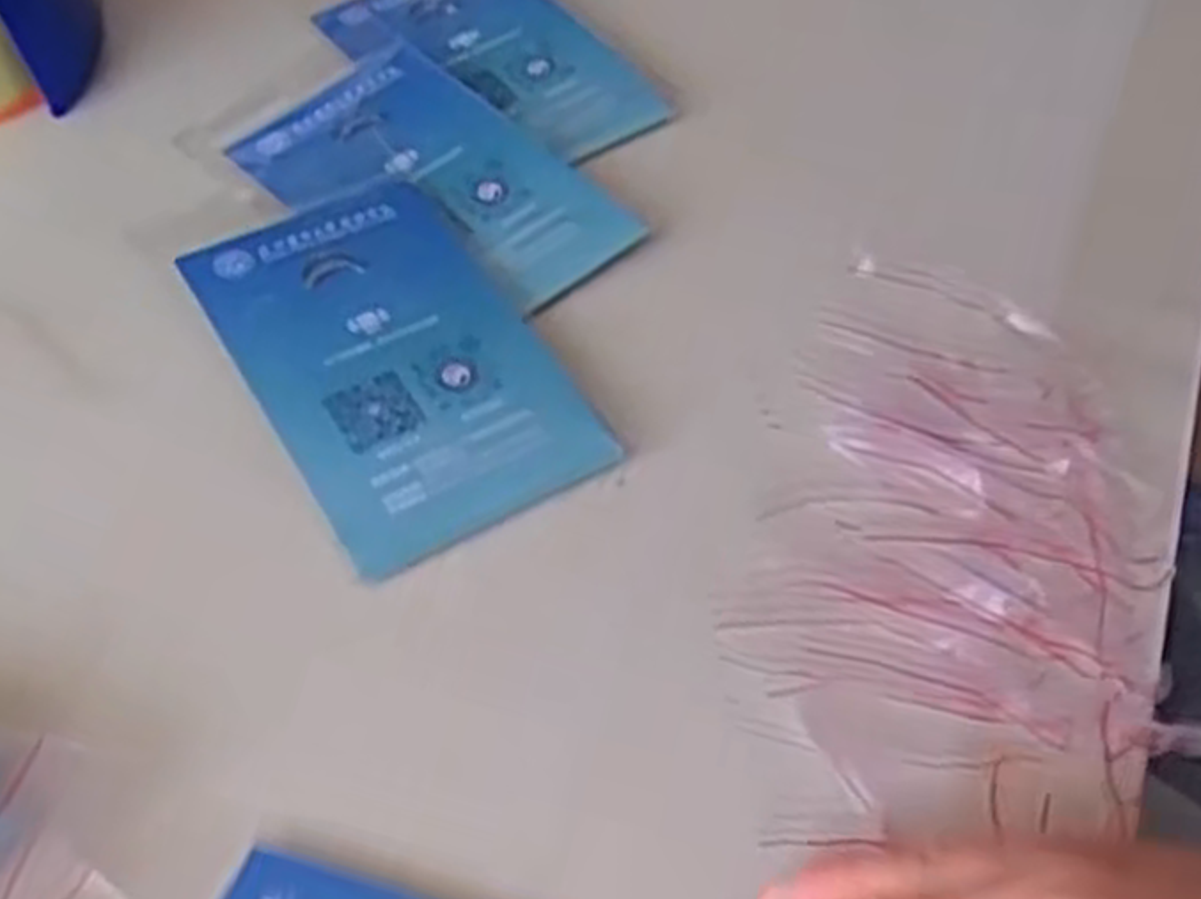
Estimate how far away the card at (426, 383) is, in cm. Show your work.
Edge pixels: (309, 209), (497, 525)
Physical size ≈ 10.9 cm
Size in the image = √((497 − 309)² + (525 − 209)²) = 368 px
Focal length ≈ 1420 px
Distance = focal length × physical size ÷ size in the image = 1420 × 10.9 ÷ 368 = 42.1 cm
